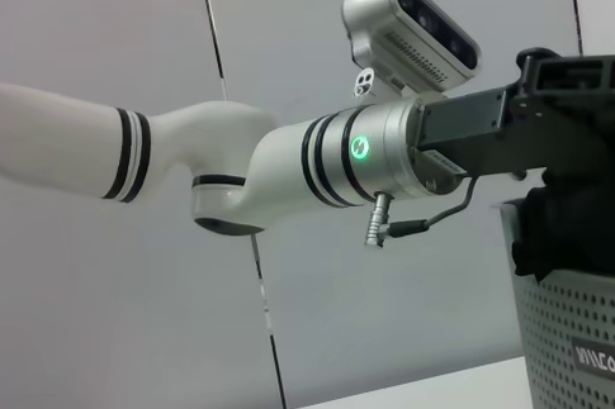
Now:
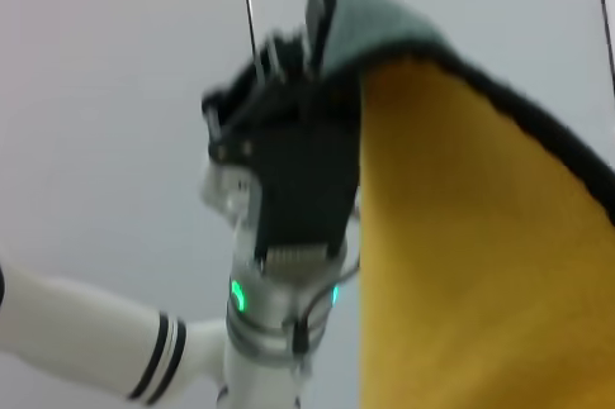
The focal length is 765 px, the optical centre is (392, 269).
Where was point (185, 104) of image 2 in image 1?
out of view
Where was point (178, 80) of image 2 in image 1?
out of view
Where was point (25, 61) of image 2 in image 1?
out of view
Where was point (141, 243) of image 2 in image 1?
[80, 78]
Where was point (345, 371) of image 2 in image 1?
hidden
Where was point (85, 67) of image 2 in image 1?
out of view
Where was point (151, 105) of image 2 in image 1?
out of view
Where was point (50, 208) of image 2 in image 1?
out of view
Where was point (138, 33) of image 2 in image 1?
out of view
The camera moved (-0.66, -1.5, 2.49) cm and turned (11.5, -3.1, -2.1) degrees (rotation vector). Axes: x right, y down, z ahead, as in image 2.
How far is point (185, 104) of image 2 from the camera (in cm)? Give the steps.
Same point in image 1: out of view, so can't triangulate
Depth: about 78.4 cm
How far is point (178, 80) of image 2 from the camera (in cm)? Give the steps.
Same point in image 1: out of view, so can't triangulate
Depth: about 78.3 cm
